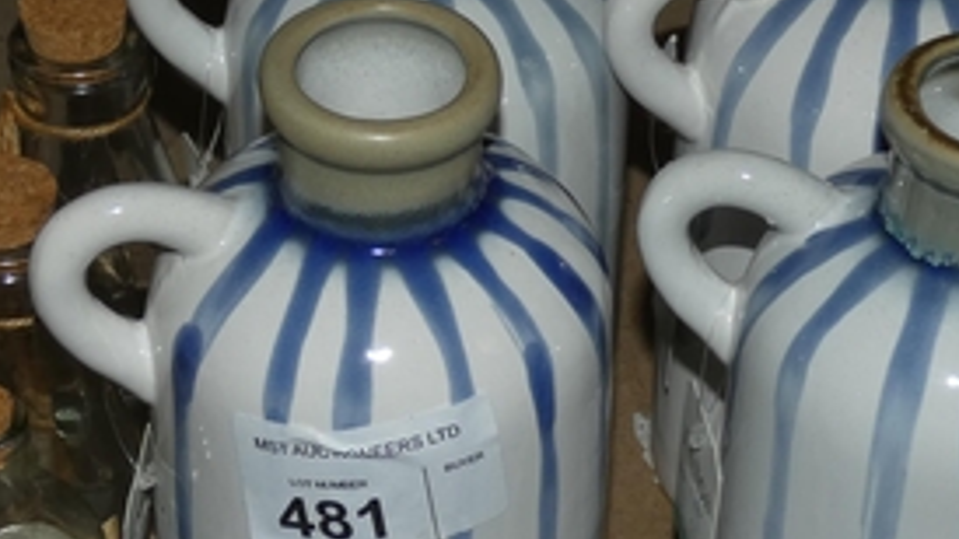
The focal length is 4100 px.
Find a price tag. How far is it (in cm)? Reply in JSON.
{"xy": [372, 481], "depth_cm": 105.4}
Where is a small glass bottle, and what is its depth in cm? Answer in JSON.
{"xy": [43, 369], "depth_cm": 118.4}
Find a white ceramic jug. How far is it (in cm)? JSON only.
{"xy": [369, 453], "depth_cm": 105.1}
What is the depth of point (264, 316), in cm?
105.2
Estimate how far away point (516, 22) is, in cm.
116.7
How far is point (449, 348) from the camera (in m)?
1.052
